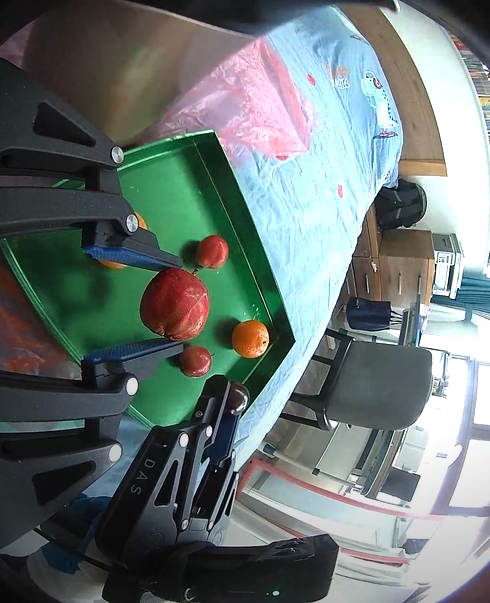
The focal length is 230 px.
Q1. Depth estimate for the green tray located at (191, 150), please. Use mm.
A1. Roughly 210 millimeters.

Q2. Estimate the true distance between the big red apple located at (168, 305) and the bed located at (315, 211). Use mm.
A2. Roughly 412 millimeters.

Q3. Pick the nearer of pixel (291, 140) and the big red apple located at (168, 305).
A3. The big red apple located at (168, 305).

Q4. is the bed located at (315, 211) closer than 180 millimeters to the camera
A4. No.

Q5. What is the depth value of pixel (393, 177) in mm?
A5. Roughly 1020 millimeters.

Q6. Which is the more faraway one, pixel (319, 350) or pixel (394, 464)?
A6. Pixel (319, 350).

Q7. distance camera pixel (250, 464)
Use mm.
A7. Roughly 1264 millimeters.

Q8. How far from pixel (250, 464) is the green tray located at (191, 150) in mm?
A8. Roughly 1638 millimeters.

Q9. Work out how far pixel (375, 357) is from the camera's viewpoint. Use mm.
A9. Roughly 889 millimeters.

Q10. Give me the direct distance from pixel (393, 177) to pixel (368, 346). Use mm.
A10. Roughly 1028 millimeters.

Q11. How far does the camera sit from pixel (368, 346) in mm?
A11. Roughly 950 millimeters.

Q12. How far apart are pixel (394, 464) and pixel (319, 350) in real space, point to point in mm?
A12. Roughly 1088 millimeters.

